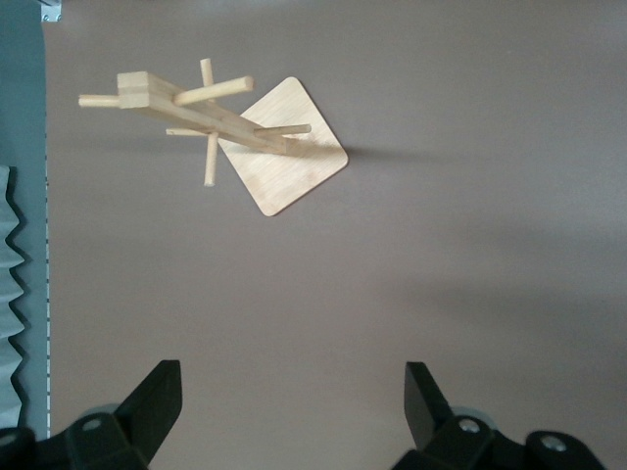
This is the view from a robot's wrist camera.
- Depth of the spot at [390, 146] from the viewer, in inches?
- 22.0 inches
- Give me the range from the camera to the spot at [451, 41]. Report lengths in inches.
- 20.6 inches
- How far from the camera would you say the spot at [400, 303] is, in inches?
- 22.8 inches
